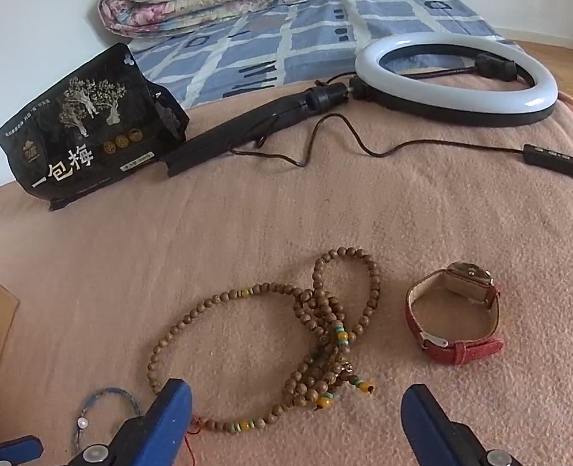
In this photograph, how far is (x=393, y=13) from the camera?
0.637 metres

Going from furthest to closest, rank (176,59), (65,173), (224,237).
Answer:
(176,59)
(65,173)
(224,237)

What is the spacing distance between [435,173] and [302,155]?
12.4 cm

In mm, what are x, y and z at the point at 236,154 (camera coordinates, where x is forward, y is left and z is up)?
(363, 51, 83)

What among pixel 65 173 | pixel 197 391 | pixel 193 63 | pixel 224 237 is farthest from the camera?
pixel 193 63

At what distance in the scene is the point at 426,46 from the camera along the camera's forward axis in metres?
0.441

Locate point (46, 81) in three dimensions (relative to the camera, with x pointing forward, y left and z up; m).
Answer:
(0.712, 0.619, 0.426)

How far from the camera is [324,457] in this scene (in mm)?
161

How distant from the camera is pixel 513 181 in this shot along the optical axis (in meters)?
0.251

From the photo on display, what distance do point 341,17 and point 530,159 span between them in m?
0.576

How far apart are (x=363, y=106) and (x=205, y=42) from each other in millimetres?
580

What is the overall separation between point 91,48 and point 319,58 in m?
0.792

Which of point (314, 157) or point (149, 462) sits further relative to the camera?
point (314, 157)

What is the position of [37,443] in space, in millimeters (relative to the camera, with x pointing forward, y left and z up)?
(167, 176, -136)

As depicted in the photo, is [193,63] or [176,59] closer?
[193,63]

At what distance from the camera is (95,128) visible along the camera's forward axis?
360 millimetres

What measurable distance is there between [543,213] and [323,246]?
0.584 feet

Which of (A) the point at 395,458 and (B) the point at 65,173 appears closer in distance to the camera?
(A) the point at 395,458

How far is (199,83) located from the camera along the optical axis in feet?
1.886

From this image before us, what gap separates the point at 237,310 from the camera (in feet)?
0.785

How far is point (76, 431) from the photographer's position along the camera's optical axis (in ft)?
0.670

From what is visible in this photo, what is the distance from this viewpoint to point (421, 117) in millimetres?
329

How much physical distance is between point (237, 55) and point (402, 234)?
55.3cm
